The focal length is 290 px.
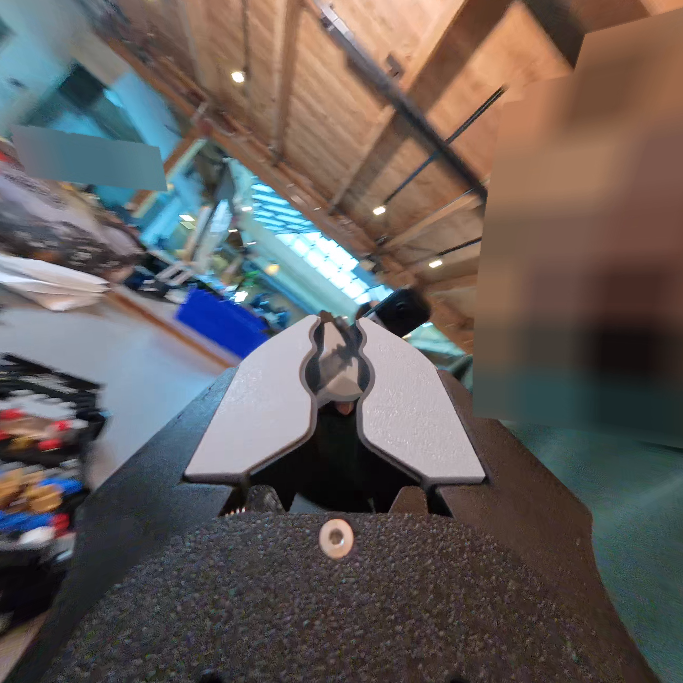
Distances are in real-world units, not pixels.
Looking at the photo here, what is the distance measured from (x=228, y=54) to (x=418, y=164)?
117.63 inches

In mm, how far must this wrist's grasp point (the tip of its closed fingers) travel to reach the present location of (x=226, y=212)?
1377

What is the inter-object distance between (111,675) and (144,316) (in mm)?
766

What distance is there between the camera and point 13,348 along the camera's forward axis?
268 mm

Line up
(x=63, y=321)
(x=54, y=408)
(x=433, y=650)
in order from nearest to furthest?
1. (x=433, y=650)
2. (x=54, y=408)
3. (x=63, y=321)

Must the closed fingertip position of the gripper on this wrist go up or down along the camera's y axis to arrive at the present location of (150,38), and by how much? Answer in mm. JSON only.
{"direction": "up", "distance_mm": 4556}

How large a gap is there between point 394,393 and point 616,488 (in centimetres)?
24.9

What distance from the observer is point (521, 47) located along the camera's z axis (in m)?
2.01

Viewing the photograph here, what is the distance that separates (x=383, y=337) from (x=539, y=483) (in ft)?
0.21

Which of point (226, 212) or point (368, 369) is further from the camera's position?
point (226, 212)

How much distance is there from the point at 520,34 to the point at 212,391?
10.110ft

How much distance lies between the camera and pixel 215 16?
3425mm

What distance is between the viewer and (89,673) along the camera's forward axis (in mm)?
36

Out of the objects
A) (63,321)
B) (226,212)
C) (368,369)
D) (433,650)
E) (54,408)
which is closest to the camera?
(433,650)

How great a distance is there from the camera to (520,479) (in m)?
0.06

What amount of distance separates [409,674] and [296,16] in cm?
419.5

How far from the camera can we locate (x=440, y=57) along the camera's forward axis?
2.35m

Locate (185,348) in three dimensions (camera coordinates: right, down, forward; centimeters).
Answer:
(-35.5, 1.6, 65.3)

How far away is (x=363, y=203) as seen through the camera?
489.3 centimetres

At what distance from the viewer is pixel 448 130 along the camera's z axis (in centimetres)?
285.1

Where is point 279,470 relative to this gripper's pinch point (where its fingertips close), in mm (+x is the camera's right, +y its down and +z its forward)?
(-13, 39, -77)

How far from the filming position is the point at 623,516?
0.20 m

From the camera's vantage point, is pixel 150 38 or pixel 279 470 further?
pixel 150 38

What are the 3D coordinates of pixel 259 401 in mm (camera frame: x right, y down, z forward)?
(-23, 17, 81)

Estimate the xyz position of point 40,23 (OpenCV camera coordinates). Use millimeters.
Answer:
(-3987, -4208, 3794)

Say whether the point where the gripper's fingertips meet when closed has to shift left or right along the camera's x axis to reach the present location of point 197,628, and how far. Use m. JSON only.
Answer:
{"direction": "left", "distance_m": 0.019}

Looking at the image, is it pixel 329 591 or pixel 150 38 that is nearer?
pixel 329 591
